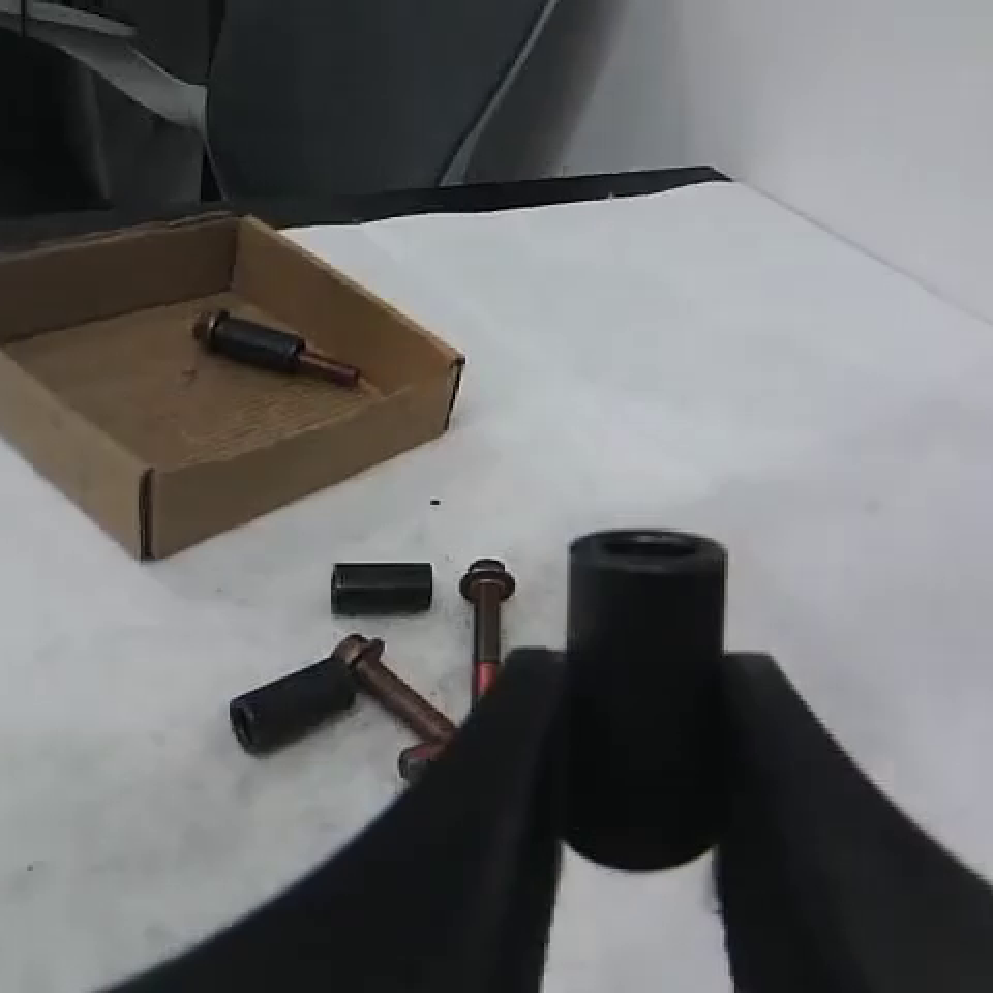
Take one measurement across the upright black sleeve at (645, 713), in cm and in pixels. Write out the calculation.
True span ~ 3.6 cm
Opposite edges: (643, 870), (648, 531)
Span in the image = sqrt((648 - 643)**2 + (870 - 531)**2) = 339 px
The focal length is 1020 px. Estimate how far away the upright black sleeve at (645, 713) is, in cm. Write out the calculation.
Depth = focal length * true span / span in the image = 1020 * 3.6 / 339 = 10.8 cm
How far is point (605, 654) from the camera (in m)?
0.107
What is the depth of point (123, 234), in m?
0.456
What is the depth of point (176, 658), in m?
0.327
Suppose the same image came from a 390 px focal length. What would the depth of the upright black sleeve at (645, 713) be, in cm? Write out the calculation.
Depth = focal length * true span / span in the image = 390 * 3.6 / 339 = 4.1 cm
